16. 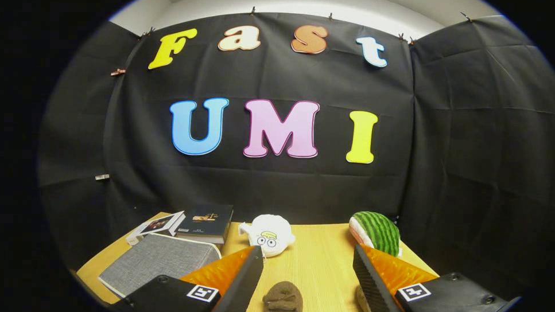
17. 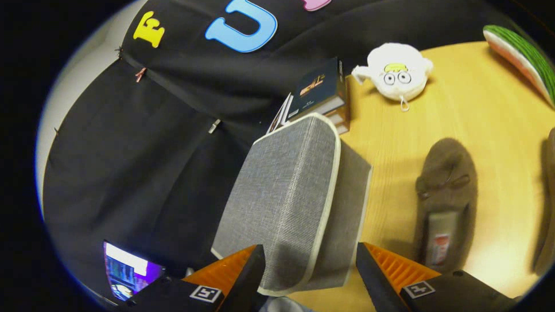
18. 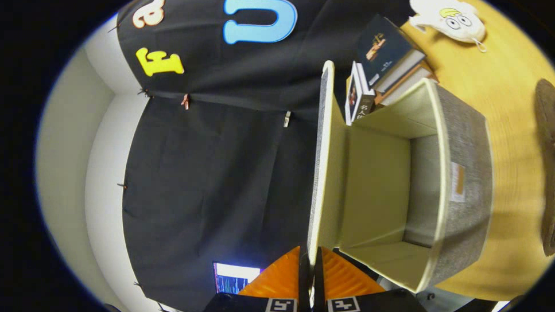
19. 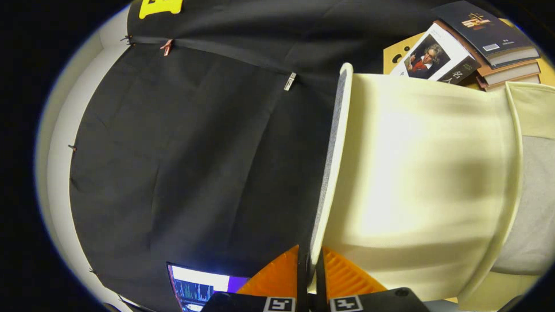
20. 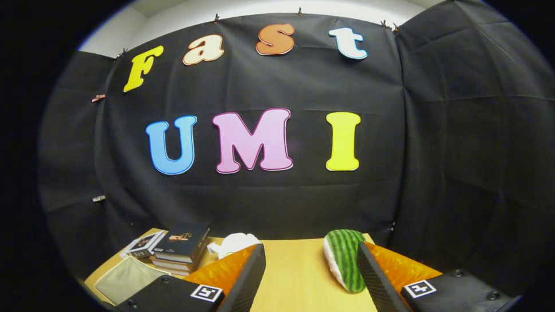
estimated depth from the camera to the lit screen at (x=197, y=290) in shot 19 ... 529 mm.
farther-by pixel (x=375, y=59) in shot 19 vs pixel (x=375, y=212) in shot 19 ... 491 mm.
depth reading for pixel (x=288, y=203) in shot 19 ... 749 mm.
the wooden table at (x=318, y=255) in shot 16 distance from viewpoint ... 525 mm.
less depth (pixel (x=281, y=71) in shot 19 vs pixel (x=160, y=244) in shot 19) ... Pixel (x=160, y=244) in shot 19.
